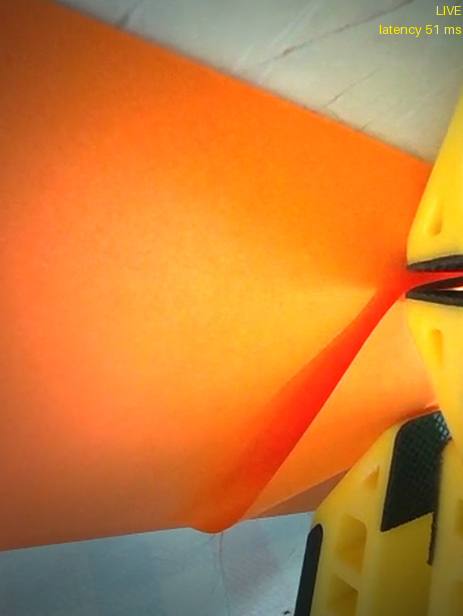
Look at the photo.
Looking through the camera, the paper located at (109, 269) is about 7 centimetres away.
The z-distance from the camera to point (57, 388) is 8 centimetres.
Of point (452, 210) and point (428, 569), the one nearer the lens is point (452, 210).
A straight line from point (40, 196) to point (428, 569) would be 11 centimetres long.
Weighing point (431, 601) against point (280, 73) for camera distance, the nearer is point (280, 73).
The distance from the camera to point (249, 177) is 7 centimetres.
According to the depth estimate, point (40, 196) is 6 centimetres from the camera.
